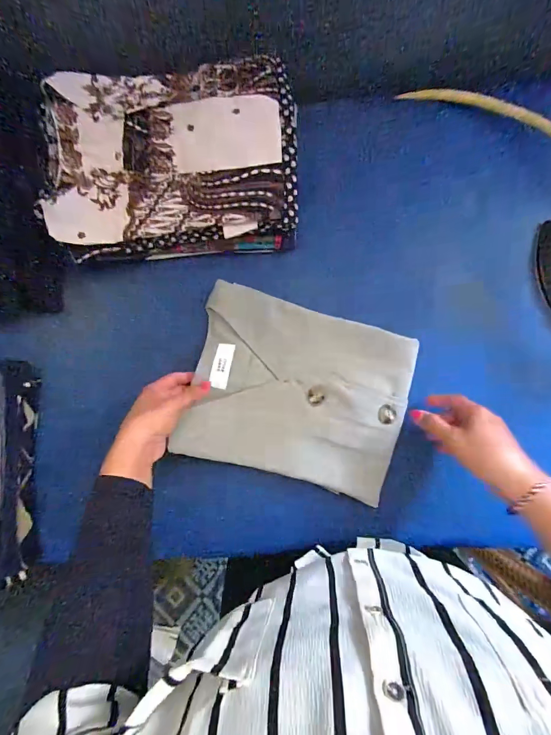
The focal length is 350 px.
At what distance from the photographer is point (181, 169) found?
0.44 metres

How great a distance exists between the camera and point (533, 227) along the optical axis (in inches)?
19.34

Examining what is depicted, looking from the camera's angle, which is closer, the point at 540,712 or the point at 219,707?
the point at 540,712

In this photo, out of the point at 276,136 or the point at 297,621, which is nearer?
the point at 297,621

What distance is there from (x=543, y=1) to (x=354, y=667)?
3.052ft

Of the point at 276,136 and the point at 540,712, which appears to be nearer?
the point at 540,712

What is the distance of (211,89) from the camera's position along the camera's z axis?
1.478ft

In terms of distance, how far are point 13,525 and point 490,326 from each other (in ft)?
2.40

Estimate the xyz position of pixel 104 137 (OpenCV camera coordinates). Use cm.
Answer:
(-22.5, -30.2, 45.6)

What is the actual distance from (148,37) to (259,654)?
0.72 meters

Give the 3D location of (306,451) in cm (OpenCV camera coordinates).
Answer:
(4.2, 11.2, 46.7)

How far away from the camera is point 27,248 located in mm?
436

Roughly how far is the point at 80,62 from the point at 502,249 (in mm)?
642

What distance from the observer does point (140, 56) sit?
50.0 centimetres

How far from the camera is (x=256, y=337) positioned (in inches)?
18.64

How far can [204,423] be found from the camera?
0.45 meters

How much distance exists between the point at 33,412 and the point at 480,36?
97.5 centimetres

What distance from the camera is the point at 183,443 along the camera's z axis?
430 millimetres

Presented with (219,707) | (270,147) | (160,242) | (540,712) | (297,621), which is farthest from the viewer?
(160,242)

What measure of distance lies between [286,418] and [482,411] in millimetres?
230

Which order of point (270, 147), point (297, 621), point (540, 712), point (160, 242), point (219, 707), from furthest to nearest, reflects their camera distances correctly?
point (160, 242)
point (270, 147)
point (297, 621)
point (219, 707)
point (540, 712)

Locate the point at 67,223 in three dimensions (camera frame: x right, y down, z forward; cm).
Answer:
(-26.9, -18.6, 45.0)

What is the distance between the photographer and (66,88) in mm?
459
